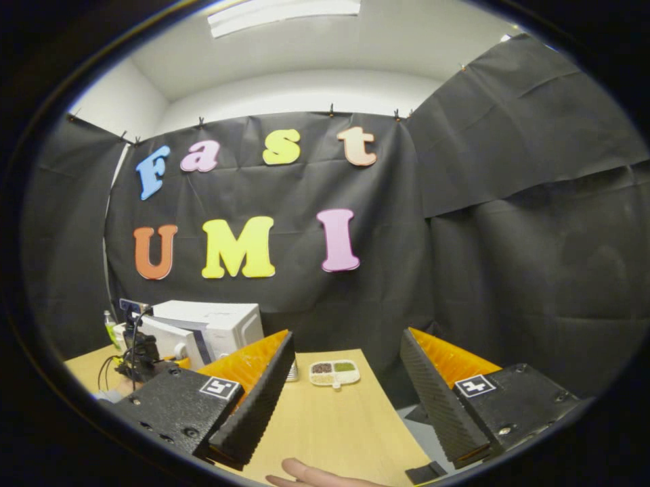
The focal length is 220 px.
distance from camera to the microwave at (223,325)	51.6 cm
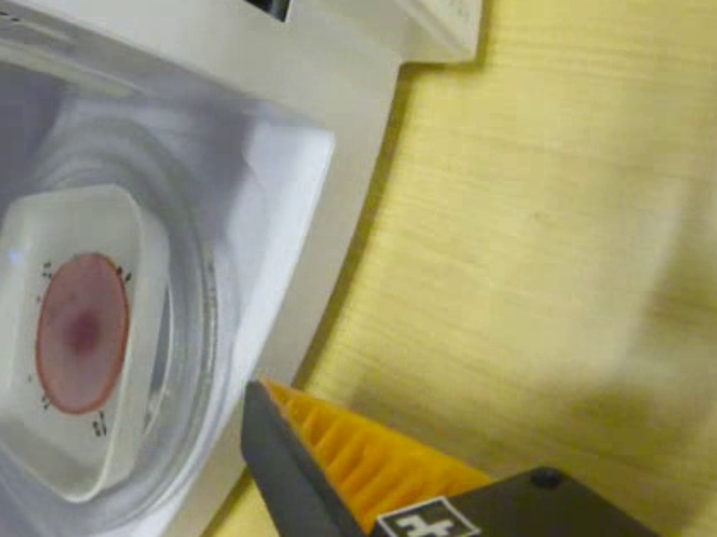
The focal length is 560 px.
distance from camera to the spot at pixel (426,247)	21.4 cm
